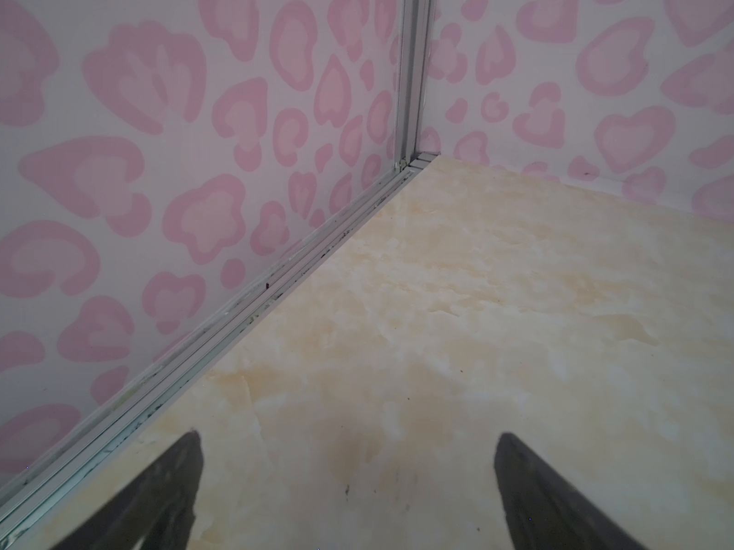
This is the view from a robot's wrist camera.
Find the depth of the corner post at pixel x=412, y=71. It's about 473 millimetres away.
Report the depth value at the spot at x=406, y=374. Depth: 242 millimetres.
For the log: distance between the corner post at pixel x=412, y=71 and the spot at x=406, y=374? Somewhere around 431 millimetres.
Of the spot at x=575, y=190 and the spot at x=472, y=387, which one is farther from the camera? Looks like the spot at x=575, y=190.
